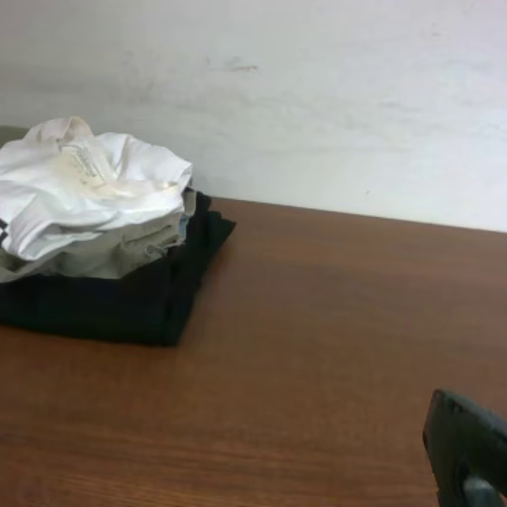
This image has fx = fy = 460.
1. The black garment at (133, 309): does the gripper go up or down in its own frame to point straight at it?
down
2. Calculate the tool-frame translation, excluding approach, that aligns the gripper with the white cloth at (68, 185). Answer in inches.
5.2in to the left, 2.3in down
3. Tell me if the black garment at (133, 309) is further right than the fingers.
no
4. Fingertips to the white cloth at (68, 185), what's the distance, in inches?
approx. 14.9in
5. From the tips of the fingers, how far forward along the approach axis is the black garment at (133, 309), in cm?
approx. 22.9cm
